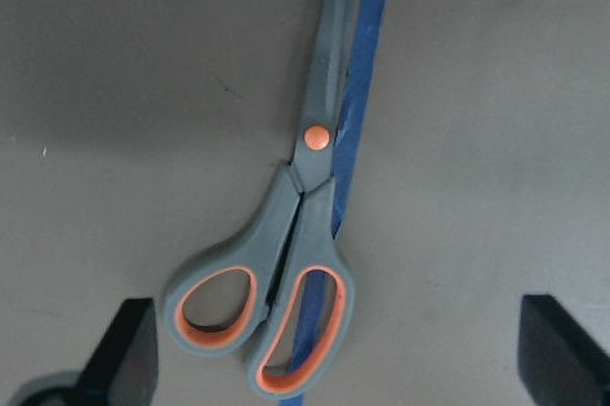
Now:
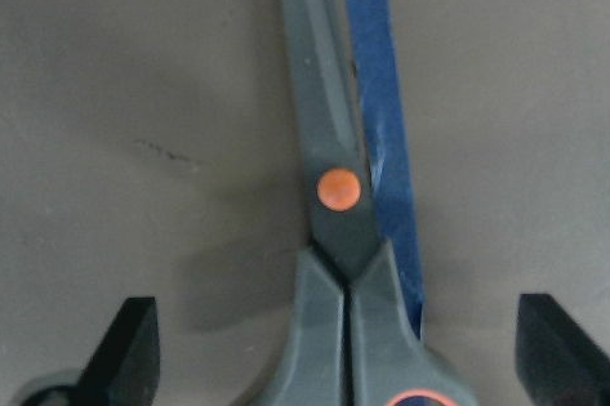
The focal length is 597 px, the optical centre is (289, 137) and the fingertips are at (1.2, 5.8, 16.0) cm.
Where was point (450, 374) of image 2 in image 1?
[345, 264]
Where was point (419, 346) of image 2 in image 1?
[332, 242]
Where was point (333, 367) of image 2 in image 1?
[280, 239]
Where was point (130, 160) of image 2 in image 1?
[202, 83]
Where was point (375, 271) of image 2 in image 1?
[321, 192]
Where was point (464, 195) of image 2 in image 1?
[386, 164]
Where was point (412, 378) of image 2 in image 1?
[323, 259]
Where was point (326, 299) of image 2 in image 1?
[289, 199]
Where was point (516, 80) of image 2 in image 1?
[434, 108]
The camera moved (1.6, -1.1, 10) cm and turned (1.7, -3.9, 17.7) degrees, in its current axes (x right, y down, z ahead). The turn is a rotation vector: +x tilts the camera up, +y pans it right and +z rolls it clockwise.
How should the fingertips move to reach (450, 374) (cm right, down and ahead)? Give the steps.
In image 1: (345, 264)
Lens distortion: small
Corrected for the turn = (345, 264) rotated by (-1.7, 3.9, -17.7) degrees = (426, 254)
Parallax in y = 254 - 374 = -120 px
Pixels from centre = 254 - 137 = 117 px
Depth = (focal length · move down - pixels from centre · move ahead) / parallax = (597 · (-1.1) - 117 · 10) / (-120) = (-656.7 - 1170) / (-120) = -1826.7 / (-120) = 15.2 cm
Right of the camera = (x - centre x) · depth / focal length = (450 - 289) · 15.2 / 597 = 4.1 cm
Down from the camera = (y - centre y) · depth / focal length = (374 - 137) · 15.2 / 597 = 6.0 cm
From the fingertips = (right, down, depth) - fingertips = (4.1, 6.0, 15.2) - (1.2, 5.8, 16.0) = (2.9, 0.2, -0.8) cm
Between the fingers? maybe
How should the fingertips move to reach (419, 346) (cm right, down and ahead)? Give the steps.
In image 1: (332, 242)
Lens distortion: small
Corrected for the turn = (332, 242) rotated by (-1.7, 3.9, -17.7) degrees = (406, 236)
Parallax in y = 236 - 346 = -110 px
Pixels from centre = 236 - 137 = 99 px
Depth = (focal length · move down - pixels from centre · move ahead) / parallax = (597 · (-1.1) - 99 · 10) / (-110) = (-656.7 - 990) / (-110) = -1646.7 / (-110) = 15.0 cm
Right of the camera = (x - centre x) · depth / focal length = (419 - 289) · 15.0 / 597 = 3.3 cm
Down from the camera = (y - centre y) · depth / focal length = (346 - 137) · 15.0 / 597 = 5.3 cm
From the fingertips = (right, down, depth) - fingertips = (3.3, 5.3, 15.0) - (1.2, 5.8, 16.0) = (2.1, -0.5, -1.0) cm
Between the fingers? maybe
